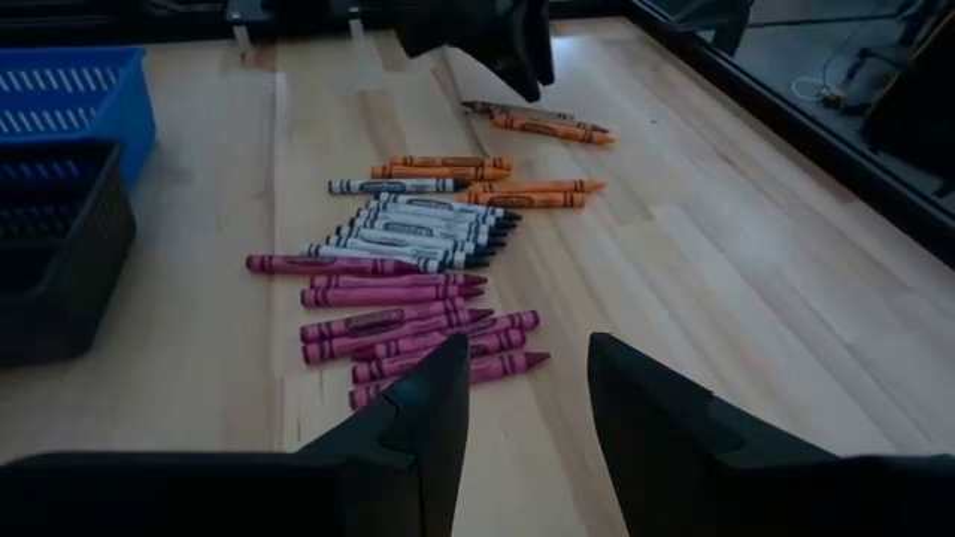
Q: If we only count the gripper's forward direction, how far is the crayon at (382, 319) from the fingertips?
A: 11.3 centimeters.
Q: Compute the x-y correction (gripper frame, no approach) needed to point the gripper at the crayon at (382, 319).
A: Left by 5.8 centimeters; down by 4.8 centimeters.
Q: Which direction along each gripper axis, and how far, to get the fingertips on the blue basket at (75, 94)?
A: Left by 28.2 centimeters; up by 5.3 centimeters; forward by 24.4 centimeters.
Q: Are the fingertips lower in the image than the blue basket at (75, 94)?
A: Yep.
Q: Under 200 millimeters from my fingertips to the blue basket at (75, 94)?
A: Nope.
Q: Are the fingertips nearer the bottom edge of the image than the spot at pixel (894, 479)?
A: Nope.
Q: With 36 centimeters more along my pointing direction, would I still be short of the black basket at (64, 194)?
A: Nope.
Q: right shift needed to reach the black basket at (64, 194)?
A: Nope.
